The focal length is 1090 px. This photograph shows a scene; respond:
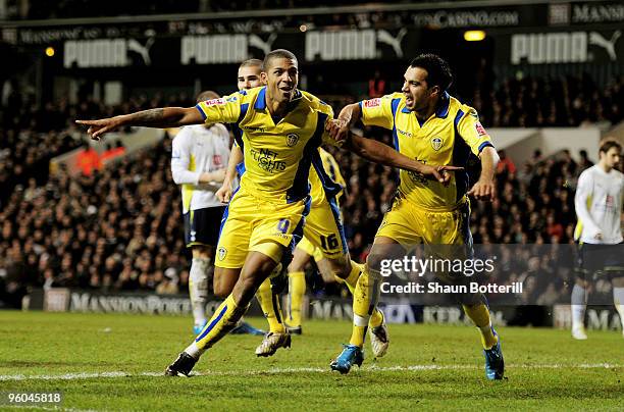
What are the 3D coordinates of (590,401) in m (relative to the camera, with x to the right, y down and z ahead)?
(1.76, 1.23, 6.88)

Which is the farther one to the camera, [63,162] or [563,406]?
[63,162]

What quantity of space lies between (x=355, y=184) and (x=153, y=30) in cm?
860

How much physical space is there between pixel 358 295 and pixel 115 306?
1321 centimetres

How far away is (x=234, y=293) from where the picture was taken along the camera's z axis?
762cm

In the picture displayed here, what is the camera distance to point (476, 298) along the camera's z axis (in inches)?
321

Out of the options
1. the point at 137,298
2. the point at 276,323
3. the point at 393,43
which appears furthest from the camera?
the point at 393,43

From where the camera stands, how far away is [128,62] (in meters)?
28.2

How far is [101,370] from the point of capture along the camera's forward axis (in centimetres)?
800

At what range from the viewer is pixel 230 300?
25.0 ft

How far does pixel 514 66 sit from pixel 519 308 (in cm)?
1171

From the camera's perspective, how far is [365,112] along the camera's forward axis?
828cm

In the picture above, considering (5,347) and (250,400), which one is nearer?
(250,400)

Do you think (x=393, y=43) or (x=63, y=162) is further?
(x=63, y=162)

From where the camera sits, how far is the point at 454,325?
1725 centimetres

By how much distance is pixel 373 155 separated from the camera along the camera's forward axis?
7.64 meters

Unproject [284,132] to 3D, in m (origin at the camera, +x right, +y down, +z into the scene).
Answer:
(-0.20, -0.54, 7.90)

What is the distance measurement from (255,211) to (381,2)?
20.3m

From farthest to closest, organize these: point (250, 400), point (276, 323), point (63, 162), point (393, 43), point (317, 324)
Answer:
1. point (63, 162)
2. point (393, 43)
3. point (317, 324)
4. point (276, 323)
5. point (250, 400)

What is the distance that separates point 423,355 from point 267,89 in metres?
3.53

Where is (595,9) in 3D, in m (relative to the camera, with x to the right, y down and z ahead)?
(6.15, -4.25, 23.62)

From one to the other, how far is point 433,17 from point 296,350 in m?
16.0

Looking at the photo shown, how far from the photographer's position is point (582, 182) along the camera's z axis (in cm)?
1348
